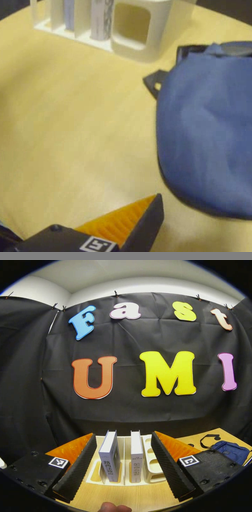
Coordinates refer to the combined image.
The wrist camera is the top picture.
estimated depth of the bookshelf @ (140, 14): 32.3 centimetres.
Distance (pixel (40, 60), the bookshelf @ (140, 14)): 22.4 centimetres.
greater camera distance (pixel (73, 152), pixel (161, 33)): Pixel (161, 33).
